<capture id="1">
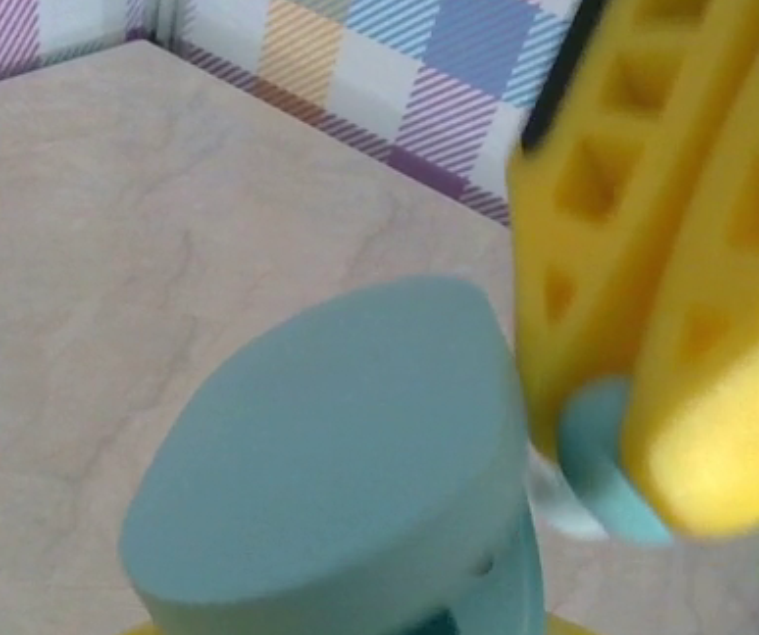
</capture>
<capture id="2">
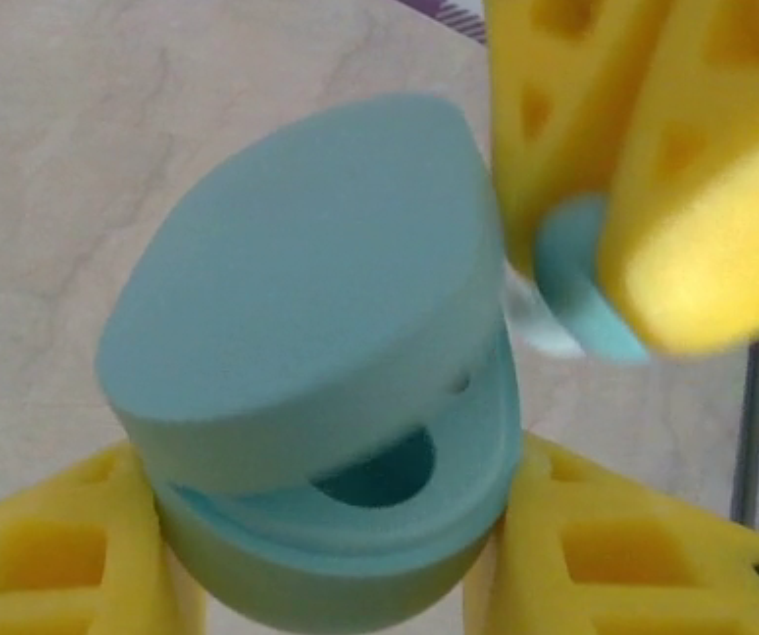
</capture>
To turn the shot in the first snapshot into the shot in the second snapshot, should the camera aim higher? no
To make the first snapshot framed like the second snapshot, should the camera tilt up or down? down
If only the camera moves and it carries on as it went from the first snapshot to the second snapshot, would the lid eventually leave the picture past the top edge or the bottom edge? the top edge
